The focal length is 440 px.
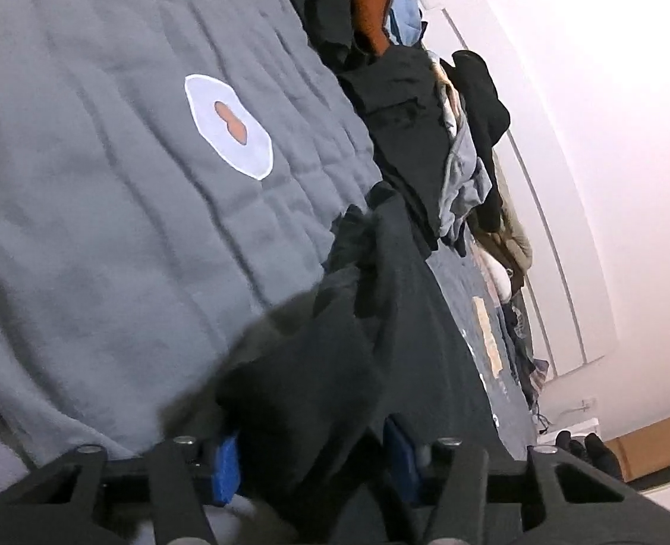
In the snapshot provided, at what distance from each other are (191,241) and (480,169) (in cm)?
70.7

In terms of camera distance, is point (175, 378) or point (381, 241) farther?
point (381, 241)

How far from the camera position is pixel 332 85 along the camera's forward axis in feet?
1.528

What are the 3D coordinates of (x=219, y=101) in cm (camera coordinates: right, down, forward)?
(-6.0, -9.2, 22.1)

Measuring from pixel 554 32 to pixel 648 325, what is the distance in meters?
1.440

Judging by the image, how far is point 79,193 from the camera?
121mm

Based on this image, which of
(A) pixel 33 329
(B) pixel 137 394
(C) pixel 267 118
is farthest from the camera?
(C) pixel 267 118

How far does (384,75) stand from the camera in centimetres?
52.1

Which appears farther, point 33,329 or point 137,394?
point 137,394

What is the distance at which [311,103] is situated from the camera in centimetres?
37.6

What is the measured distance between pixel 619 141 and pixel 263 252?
2.016 metres

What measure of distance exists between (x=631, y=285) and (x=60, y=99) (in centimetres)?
223.3

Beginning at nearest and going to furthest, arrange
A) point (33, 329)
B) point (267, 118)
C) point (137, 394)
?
point (33, 329) < point (137, 394) < point (267, 118)

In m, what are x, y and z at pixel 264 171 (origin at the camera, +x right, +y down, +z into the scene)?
(-0.038, -0.056, 0.239)

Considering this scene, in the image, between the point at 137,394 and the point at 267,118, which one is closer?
the point at 137,394

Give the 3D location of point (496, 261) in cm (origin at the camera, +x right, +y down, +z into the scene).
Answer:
(60.2, -4.9, 159.9)

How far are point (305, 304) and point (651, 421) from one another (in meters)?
2.571

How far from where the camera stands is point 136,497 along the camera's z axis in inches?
3.25

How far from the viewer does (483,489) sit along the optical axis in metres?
0.075

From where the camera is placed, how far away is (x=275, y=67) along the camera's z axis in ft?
1.073

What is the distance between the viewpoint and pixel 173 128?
17.5 centimetres

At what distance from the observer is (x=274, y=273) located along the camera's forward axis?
209 millimetres

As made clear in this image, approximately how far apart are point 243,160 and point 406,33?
0.514 metres
